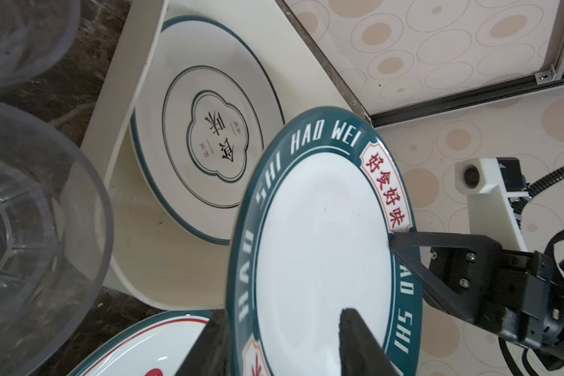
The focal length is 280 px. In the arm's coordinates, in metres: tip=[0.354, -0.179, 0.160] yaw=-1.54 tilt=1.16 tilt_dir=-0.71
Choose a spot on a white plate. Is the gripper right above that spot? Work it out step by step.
White plate: at (127, 372)
Going straight down, the gripper lands at: (149, 307)
Offset right in the picture ≈ 0.037 m, ignoring height (the point only appears left of the landing spot because of the viewpoint)
Offset up in the picture ≈ -0.048 m
Picture right, in the arm's axes = (cos(yaw), sin(yaw)) = (cos(-1.54), sin(-1.54)) = (0.031, -1.000)
Picture up, in the arm's axes = (-sin(yaw), cos(yaw)) = (1.000, 0.031)
Move = offset right * picture right + offset up * picture up = 0.037 * (0.031, -1.000) + (-0.048) * (1.000, 0.031) = (-0.047, -0.038) m
Target = tip + move = (0.354, -0.179) + (-0.047, -0.038) = (0.307, -0.217) m
Length of the move = sqrt((-0.047)^2 + (-0.038)^2) = 0.060 m
Lined up (within 0.02 m)? 0.060 >= 0.02, so no
